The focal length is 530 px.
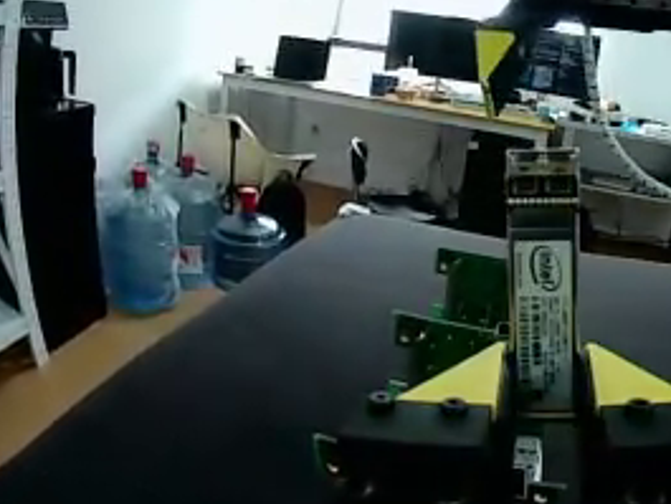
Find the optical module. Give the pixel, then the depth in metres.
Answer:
(540, 264), 0.106 metres

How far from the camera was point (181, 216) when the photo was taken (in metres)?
1.98

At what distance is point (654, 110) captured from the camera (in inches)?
95.45

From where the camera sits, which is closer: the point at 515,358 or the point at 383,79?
the point at 515,358

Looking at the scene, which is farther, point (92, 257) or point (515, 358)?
point (92, 257)

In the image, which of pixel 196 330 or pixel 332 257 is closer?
pixel 196 330

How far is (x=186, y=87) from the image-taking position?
8.478ft

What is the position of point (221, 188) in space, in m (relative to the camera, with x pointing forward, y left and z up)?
(2.173, 0.480, 0.236)

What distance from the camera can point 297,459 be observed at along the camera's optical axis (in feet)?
1.07

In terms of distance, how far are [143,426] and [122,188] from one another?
1.66 metres

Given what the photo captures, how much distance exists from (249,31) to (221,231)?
166.0 cm

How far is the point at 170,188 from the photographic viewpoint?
1985 mm

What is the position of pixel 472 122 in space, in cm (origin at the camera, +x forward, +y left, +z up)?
(223.5, -59.4, 56.8)

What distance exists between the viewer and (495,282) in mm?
259

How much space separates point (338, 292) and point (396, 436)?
46.8cm

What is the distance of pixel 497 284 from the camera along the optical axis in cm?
25.9

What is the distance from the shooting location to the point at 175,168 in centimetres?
218.2

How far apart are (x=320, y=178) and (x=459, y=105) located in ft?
4.07
